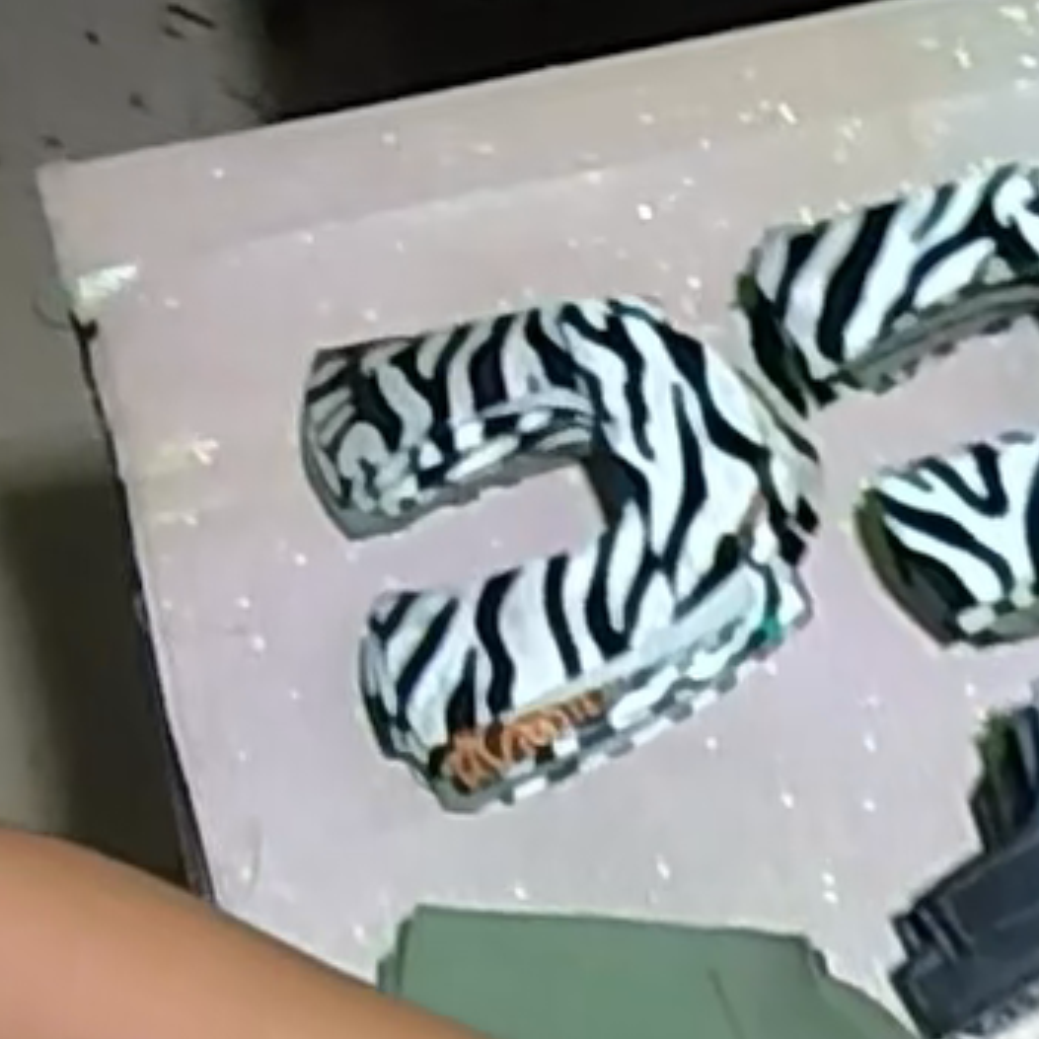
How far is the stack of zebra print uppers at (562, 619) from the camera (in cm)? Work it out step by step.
Opposite edges: (303, 468), (815, 468)
True size ≈ 17.4 cm
Size in pixels = 815 - 303 = 512 px
Focal length ≈ 1890 px
Distance = focal length · true size / size in pixels = 1890 · 17.4 / 512 = 64.2 cm
